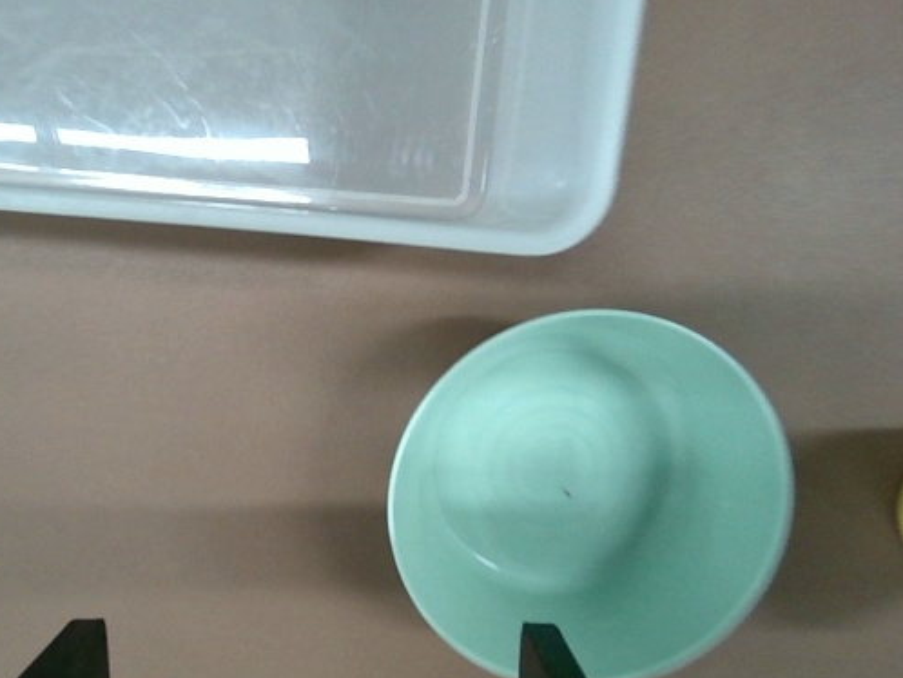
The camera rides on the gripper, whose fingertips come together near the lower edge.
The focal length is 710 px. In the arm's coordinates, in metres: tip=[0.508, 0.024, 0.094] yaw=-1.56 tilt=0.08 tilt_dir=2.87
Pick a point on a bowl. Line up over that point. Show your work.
Bowl: at (595, 481)
Going straight down, the gripper lands at: (335, 526)
Offset right in the picture ≈ 0.095 m
Offset up in the picture ≈ 0.016 m
Picture right, in the arm's axes = (cos(yaw), sin(yaw)) = (cos(-1.56), sin(-1.56)) = (0.011, -1.000)
Picture up, in the arm's axes = (-sin(yaw), cos(yaw)) = (1.000, 0.011)
Move = offset right × picture right + offset up × picture up = 0.095 × (0.011, -1.000) + 0.016 × (1.000, 0.011) = (0.017, -0.095) m
Goal = tip + move = (0.508, 0.024) + (0.017, -0.095) = (0.525, -0.071) m
Length of the move = √(0.017² + (-0.095)²) = 0.097 m
Already lined up (within 0.02 m)? 0.097 ≥ 0.02, so no
